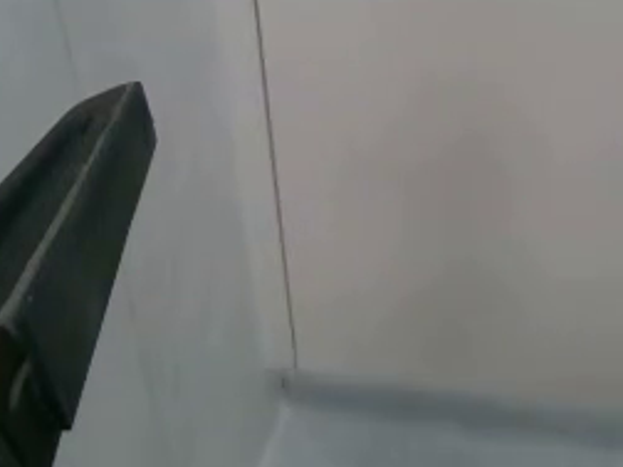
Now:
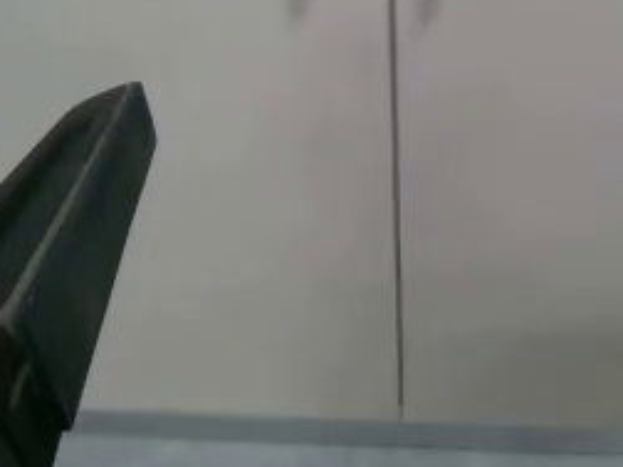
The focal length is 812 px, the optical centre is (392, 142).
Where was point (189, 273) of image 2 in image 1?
[534, 268]
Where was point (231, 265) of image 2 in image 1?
[573, 263]
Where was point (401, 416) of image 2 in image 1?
out of view
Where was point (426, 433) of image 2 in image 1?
out of view
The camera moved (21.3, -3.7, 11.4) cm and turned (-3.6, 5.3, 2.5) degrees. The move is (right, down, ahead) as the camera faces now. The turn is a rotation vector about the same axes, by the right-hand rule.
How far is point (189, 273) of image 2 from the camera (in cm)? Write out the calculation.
Match in image 1: (534, 268)
Lens distortion: small
With the camera's turn undone = (534, 268) rotated by (3.6, -5.3, -2.5) degrees = (461, 210)
Disparity in x = 461 - 189 = 272 px
Pixels from centre = 461 - 392 = 69 px
Depth = (focal length × move right - pixels from centre × move ahead) / disparity = (812 × 21.3 - 69 × 11.4) / 272 = (17295.6 - 786.6) / 272 = 16509 / 272 = 60.7 cm
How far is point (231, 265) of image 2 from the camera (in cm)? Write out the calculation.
Match in image 1: (573, 263)
Lens distortion: small
With the camera's turn undone = (573, 263) rotated by (3.6, -5.3, -2.5) degrees = (498, 204)
Disparity in x = 498 - 231 = 267 px
Pixels from centre = 498 - 392 = 106 px
Depth = (focal length × move right - pixels from centre × move ahead) / disparity = (812 × 21.3 - 106 × 11.4) / 267 = (17295.6 - 1208.4) / 267 = 16087.2 / 267 = 60.3 cm
